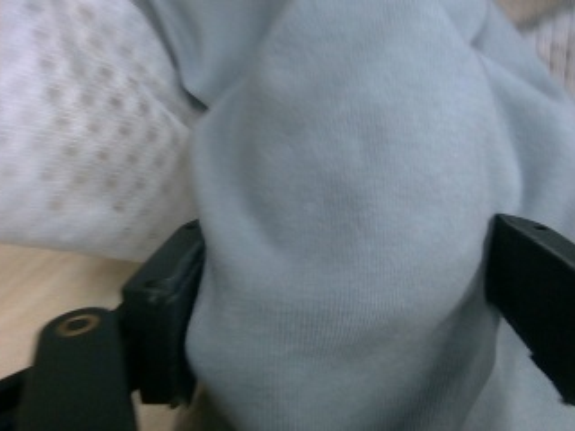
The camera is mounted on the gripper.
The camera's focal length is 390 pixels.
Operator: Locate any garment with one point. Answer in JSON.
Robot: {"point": [347, 180]}
